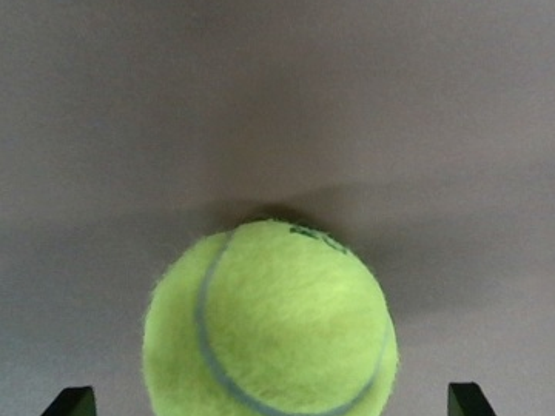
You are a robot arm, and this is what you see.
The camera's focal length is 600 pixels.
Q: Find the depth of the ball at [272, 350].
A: Approximately 12.8 cm
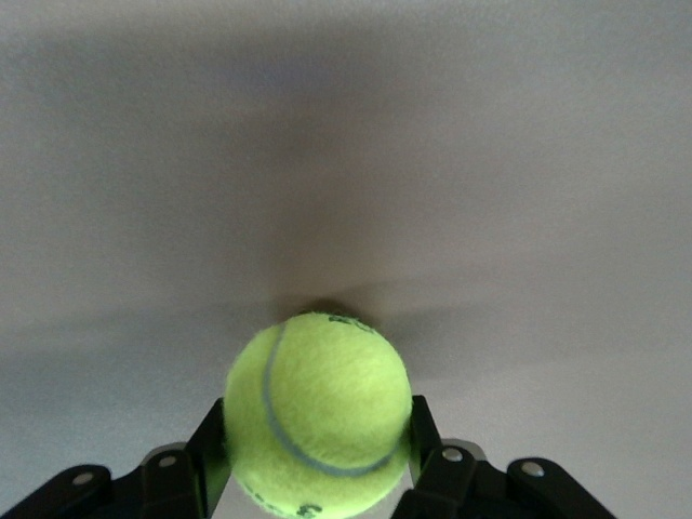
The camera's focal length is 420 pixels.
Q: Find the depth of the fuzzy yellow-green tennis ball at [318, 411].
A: Approximately 11.9 cm
